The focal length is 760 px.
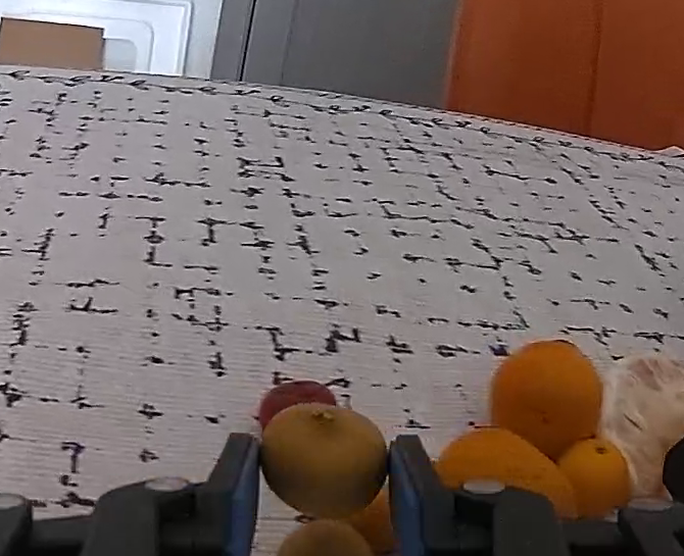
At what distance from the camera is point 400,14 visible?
5.619 feet

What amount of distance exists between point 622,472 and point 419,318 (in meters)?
0.108

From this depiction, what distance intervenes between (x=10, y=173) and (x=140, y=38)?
1393 millimetres

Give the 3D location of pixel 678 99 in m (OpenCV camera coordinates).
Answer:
(0.430, -0.227, 0.886)

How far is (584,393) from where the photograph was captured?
23.4 cm

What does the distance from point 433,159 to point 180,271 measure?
8.50 inches

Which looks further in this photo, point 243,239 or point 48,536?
point 243,239

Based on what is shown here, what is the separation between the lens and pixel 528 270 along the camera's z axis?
13.98 inches

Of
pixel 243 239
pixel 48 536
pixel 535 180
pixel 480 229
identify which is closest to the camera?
pixel 48 536

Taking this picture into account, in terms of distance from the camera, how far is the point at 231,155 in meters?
0.407

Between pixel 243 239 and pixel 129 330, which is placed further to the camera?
pixel 243 239

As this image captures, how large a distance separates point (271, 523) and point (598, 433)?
11.4 cm

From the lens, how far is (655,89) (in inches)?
34.71

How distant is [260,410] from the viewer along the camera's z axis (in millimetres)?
226

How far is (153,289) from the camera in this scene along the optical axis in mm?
277

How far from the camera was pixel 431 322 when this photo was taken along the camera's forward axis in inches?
11.91

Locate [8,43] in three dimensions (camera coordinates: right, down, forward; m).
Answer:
(-0.737, -0.520, 1.513)
